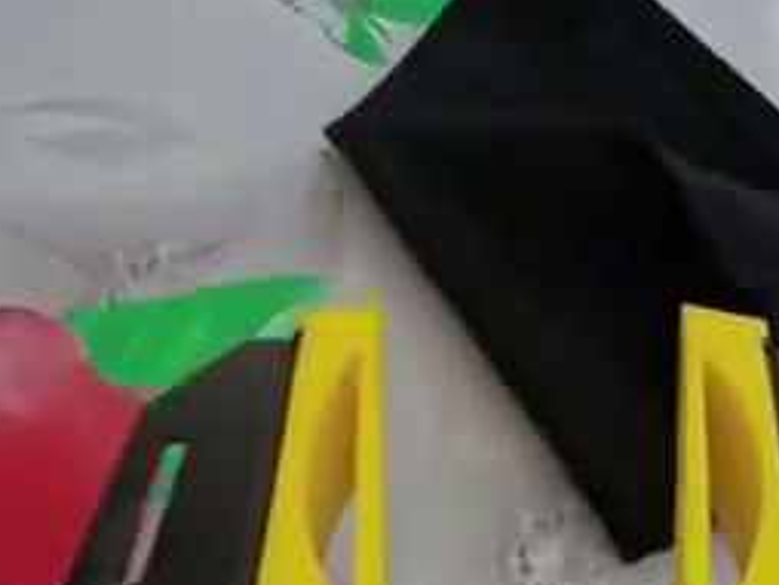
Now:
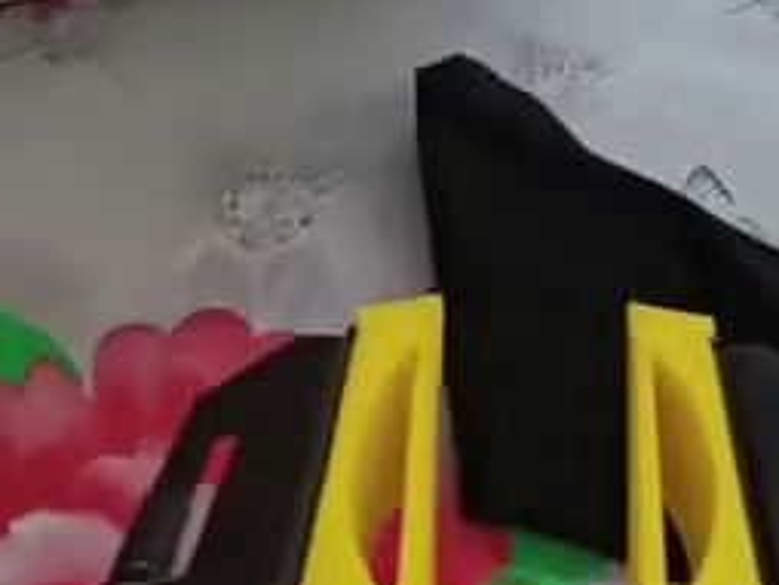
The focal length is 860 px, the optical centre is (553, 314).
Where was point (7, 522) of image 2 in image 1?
out of view
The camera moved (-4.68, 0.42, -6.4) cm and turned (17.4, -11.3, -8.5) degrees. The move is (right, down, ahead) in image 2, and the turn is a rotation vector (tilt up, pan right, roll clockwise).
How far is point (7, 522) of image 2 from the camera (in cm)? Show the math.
Match in image 1: out of view, so can't triangulate
Depth ≈ 22.6 cm
